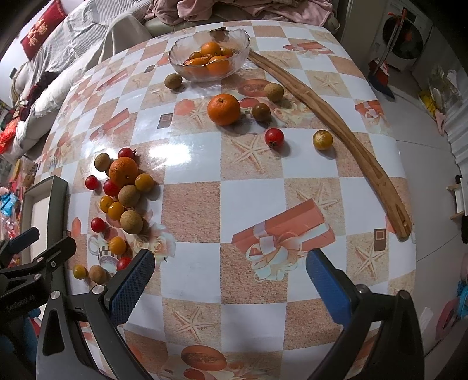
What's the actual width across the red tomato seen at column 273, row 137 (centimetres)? Roughly 2.3 centimetres.
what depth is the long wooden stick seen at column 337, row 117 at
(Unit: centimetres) Roughly 17.7 centimetres.
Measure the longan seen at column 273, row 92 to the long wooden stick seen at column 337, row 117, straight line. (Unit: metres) Roughly 0.085 metres.
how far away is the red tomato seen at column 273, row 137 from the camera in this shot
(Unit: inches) Roughly 6.9 inches.
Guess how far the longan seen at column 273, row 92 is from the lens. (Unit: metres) Roughly 0.187 metres.
